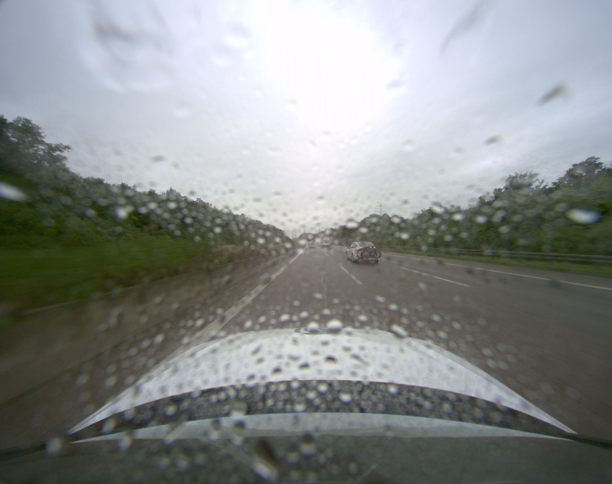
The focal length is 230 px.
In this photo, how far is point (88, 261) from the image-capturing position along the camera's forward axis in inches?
127

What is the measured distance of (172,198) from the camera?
72.7m

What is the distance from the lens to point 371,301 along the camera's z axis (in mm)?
5929

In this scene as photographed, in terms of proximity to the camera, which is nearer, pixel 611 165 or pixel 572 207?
pixel 572 207

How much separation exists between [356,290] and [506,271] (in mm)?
9408

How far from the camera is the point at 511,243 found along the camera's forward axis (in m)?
19.2

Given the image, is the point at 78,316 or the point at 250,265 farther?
the point at 250,265

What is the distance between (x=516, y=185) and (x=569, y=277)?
72283mm

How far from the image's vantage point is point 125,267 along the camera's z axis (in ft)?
12.6

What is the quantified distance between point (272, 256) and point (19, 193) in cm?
5331

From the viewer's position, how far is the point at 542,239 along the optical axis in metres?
16.1

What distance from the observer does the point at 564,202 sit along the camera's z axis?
18.0m

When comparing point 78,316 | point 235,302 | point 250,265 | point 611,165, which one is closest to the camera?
point 78,316

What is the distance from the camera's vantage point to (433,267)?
13911 millimetres

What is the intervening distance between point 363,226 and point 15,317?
47.2ft

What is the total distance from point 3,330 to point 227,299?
4.24m

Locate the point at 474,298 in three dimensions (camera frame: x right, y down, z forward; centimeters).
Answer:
(445, 154, 621)

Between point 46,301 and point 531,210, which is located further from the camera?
point 531,210

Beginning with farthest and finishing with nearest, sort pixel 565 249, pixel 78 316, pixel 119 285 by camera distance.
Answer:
pixel 565 249
pixel 119 285
pixel 78 316

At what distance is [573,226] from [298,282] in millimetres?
21254

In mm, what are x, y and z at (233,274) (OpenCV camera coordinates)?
(-2959, 1281, 8843)

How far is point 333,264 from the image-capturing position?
16.9 meters

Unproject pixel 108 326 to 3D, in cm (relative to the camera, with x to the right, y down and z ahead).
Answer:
(-301, 126, 341)
